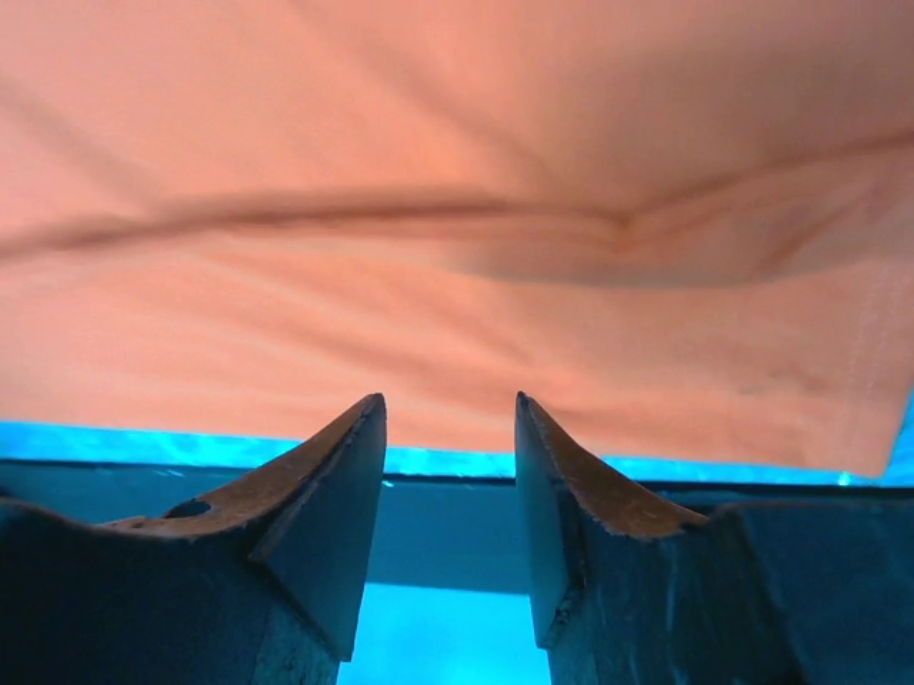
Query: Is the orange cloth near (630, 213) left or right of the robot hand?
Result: Right
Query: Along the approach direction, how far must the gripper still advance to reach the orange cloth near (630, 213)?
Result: 0.051 metres
